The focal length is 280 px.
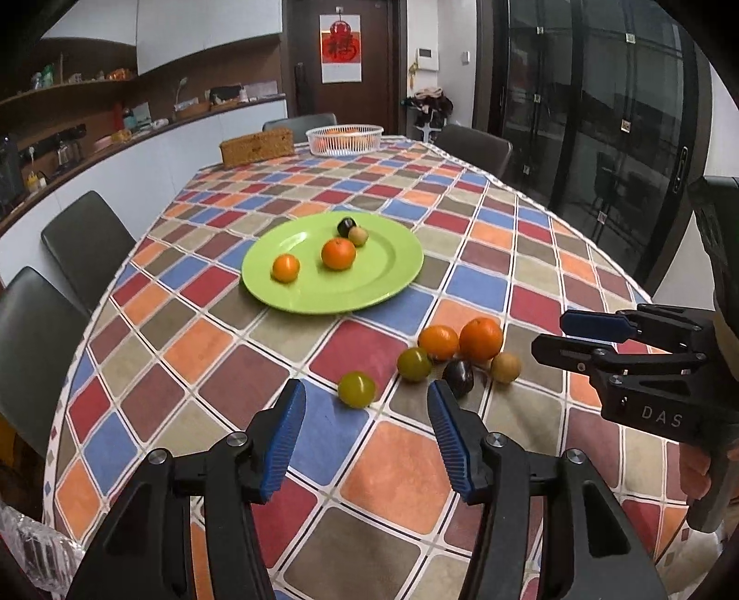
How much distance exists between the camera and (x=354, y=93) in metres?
1.847

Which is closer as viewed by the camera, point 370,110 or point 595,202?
point 595,202

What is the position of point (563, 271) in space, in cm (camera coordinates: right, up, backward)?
(29.0, 6.2, -34.3)

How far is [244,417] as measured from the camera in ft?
0.665

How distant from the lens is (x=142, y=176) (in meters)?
1.099

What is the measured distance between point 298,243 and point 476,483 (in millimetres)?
365

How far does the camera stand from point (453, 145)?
79.4 centimetres

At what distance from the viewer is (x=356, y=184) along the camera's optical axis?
570mm

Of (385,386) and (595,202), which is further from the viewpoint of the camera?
(595,202)

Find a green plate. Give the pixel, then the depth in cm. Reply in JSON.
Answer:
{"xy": [384, 277], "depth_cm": 30.9}

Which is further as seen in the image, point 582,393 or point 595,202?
point 595,202

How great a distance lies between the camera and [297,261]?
31.5cm

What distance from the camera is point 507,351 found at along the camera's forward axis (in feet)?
0.805

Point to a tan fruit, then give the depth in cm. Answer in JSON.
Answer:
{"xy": [505, 367], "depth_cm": 20.5}

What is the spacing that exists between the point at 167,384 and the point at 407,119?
8.141 ft

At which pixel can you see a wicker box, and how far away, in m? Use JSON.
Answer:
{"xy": [257, 147], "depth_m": 0.778}

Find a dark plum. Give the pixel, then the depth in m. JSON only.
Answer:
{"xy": [458, 377], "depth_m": 0.206}

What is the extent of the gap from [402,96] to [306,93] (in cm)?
77.6

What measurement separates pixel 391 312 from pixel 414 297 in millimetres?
33

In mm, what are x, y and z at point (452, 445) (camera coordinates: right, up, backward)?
(28, -43, -83)

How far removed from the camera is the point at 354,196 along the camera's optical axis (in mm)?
517
